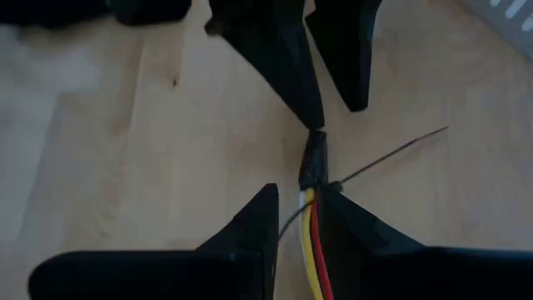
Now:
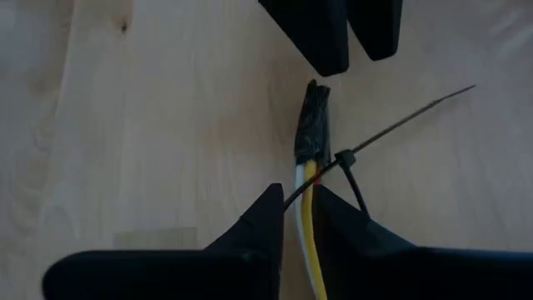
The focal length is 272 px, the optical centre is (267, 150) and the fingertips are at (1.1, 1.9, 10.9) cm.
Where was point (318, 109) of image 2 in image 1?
[315, 150]
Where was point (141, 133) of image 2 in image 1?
[188, 163]
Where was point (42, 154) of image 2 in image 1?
[116, 177]
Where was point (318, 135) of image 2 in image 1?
[316, 169]
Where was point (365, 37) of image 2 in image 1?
[344, 95]
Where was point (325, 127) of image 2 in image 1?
[322, 162]
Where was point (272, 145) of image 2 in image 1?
[283, 176]
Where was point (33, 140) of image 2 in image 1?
[110, 167]
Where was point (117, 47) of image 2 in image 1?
[170, 98]
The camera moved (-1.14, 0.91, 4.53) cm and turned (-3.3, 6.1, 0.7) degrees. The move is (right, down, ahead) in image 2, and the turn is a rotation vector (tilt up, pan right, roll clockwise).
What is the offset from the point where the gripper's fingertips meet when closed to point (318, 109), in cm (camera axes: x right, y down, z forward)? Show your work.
In image 1: (315, 150)
Lens distortion: small
Without the rotation = (315, 150) rotated by (3.3, -6.1, -0.7) degrees = (286, 134)
Disparity in x = 286 - 318 = -32 px
Pixels from centre = 286 - 267 = 19 px
Depth = (focal length * move right - pixels from centre * move ahead) / disparity = (272 * (-1.14) - 19 * 4.53) / (-32) = (-310.08 - 86.07) / (-32) = -396.15 / (-32) = 12.4 cm
Right of the camera = (x - centre x) * depth / focal length = (318 - 267) * 12.4 / 272 = 2.3 cm
Down from the camera = (y - centre y) * depth / focal length = (109 - 150) * 12.4 / 272 = -1.9 cm
From the fingertips = (right, down, depth) - fingertips = (2.3, -1.9, 12.4) - (1.1, 1.9, 10.9) = (1.2, -3.8, 1.5) cm
Between the fingers? no
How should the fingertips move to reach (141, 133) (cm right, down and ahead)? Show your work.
In image 1: (188, 163)
Lens distortion: small
Without the rotation = (188, 163) rotated by (3.3, -6.1, -0.7) degrees = (156, 149)
Disparity in y = 149 - 133 = 16 px
Pixels from centre = 149 - 150 = -1 px
Depth = (focal length * move down - pixels from centre * move ahead) / disparity = (272 * 0.91 - (-1) * 4.53) / 16 = (247.52 - (-4.53)) / 16 = 252.05 / 16 = 15.8 cm
Right of the camera = (x - centre x) * depth / focal length = (141 - 267) * 15.8 / 272 = -7.3 cm
Down from the camera = (y - centre y) * depth / focal length = (133 - 150) * 15.8 / 272 = -1.0 cm
From the fingertips = (right, down, depth) - fingertips = (-7.3, -1.0, 15.8) - (1.1, 1.9, 10.9) = (-8.4, -2.9, 4.9) cm
Between the fingers? no
